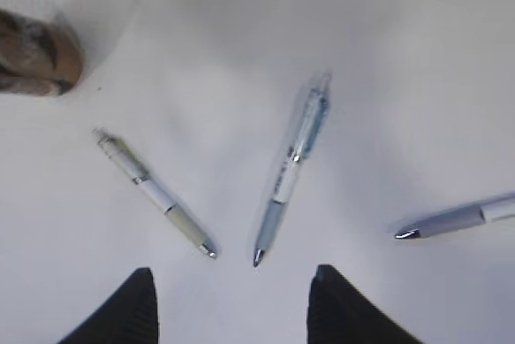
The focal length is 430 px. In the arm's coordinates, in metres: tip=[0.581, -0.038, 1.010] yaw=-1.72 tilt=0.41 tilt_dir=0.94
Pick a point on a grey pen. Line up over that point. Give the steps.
Grey pen: at (458, 218)
Going straight down, the gripper lands at: (330, 156)
Gap right in the picture ≈ 0.085 m
Gap up in the picture ≈ -0.035 m
Picture right, in the arm's axes = (cos(yaw), sin(yaw)) = (cos(-1.72), sin(-1.72)) = (-0.149, -0.989)
Picture up, in the arm's axes = (-sin(yaw), cos(yaw)) = (0.989, -0.149)
Move = gap right · picture right + gap up · picture up = 0.085 · (-0.149, -0.989) + (-0.035) · (0.989, -0.149) = (-0.047, -0.079) m
New position = tip + move = (0.581, -0.038) + (-0.047, -0.079) = (0.534, -0.117) m
Distance to move = √((-0.047)² + (-0.079)²) = 0.092 m
Lined up to begin with (within 0.02 m)? 0.092 ≥ 0.02, so no
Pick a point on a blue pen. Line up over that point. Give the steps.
Blue pen: at (290, 169)
Going straight down, the gripper lands at: (330, 156)
Gap right in the picture ≈ -0.028 m
Gap up in the picture ≈ -0.009 m
Picture right, in the arm's axes = (cos(yaw), sin(yaw)) = (cos(-1.72), sin(-1.72)) = (-0.149, -0.989)
Picture up, in the arm's axes = (-sin(yaw), cos(yaw)) = (0.989, -0.149)
Move = gap right · picture right + gap up · picture up = -0.028 · (-0.149, -0.989) + (-0.009) · (0.989, -0.149) = (-0.005, 0.029) m
New position = tip + move = (0.581, -0.038) + (-0.005, 0.029) = (0.576, -0.009) m
Distance to move = √((-0.005)² + 0.029²) = 0.029 m
Lined up to begin with (within 0.02 m)? 0.029 ≥ 0.02, so no
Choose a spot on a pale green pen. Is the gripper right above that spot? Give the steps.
Pale green pen: at (154, 193)
Going straight down, the gripper lands at: (330, 156)
Gap right in the picture ≈ -0.139 m
Gap up in the picture ≈ -0.036 m
Picture right, in the arm's axes = (cos(yaw), sin(yaw)) = (cos(-1.72), sin(-1.72)) = (-0.149, -0.989)
Picture up, in the arm's axes = (-sin(yaw), cos(yaw)) = (0.989, -0.149)
Move = gap right · picture right + gap up · picture up = -0.139 · (-0.149, -0.989) + (-0.036) · (0.989, -0.149) = (-0.015, 0.143) m
New position = tip + move = (0.581, -0.038) + (-0.015, 0.143) = (0.566, 0.105) m
Distance to move = √((-0.015)² + 0.143²) = 0.144 m
Lined up (within 0.02 m)? 0.144 ≥ 0.02, so no
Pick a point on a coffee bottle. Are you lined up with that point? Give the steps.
Coffee bottle: at (11, 53)
Going straight down, the gripper lands at: (330, 156)
Gap right in the picture ≈ -0.211 m
Gap up in the picture ≈ 0.070 m
Picture right, in the arm's axes = (cos(yaw), sin(yaw)) = (cos(-1.72), sin(-1.72)) = (-0.149, -0.989)
Picture up, in the arm's axes = (-sin(yaw), cos(yaw)) = (0.989, -0.149)
Move = gap right · picture right + gap up · picture up = -0.211 · (-0.149, -0.989) + 0.070 · (0.989, -0.149) = (0.101, 0.198) m
New position = tip + move = (0.581, -0.038) + (0.101, 0.198) = (0.682, 0.160) m
Distance to move = √(0.101² + 0.198²) = 0.222 m
Lined up (within 0.02 m)? 0.222 ≥ 0.02, so no
